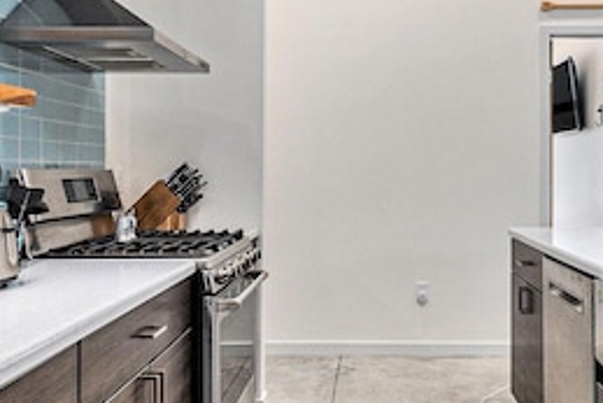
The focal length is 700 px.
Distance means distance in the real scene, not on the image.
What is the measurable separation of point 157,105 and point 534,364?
219 centimetres

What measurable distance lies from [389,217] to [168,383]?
2.85 m

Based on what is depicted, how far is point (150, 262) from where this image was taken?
2175mm

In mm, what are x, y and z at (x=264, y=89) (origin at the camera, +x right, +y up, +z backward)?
(-172, 562, -3564)

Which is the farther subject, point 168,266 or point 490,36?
point 490,36

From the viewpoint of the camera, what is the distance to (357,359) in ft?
14.6

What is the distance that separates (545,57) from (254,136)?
2.13m

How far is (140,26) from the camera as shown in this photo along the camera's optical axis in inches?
97.2

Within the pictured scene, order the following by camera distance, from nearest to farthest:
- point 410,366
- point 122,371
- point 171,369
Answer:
point 122,371 → point 171,369 → point 410,366

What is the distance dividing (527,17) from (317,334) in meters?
2.50

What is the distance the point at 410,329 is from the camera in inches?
180

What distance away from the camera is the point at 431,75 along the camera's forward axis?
14.9 ft

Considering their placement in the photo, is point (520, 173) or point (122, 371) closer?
point (122, 371)

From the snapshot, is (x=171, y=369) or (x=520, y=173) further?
(x=520, y=173)

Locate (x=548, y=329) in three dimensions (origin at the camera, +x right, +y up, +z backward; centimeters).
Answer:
(92, -47, -250)

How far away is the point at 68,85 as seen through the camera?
295cm

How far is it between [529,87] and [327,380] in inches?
89.5

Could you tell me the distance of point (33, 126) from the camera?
2.63 metres

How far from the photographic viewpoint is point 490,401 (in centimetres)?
358

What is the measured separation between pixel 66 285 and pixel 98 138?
1.58m

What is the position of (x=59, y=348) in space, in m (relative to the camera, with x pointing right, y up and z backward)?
(-0.42, -0.26, -1.27)

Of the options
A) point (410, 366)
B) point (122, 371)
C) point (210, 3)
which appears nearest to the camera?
point (122, 371)

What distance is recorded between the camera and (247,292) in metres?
2.59
